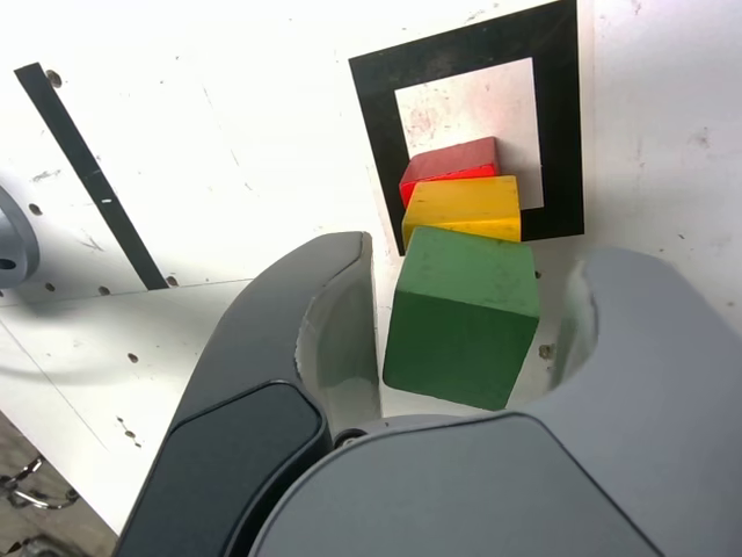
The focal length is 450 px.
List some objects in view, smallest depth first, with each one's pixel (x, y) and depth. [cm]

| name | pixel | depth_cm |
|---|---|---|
| yellow block | [488, 207] | 16.0 |
| red block | [478, 158] | 19.3 |

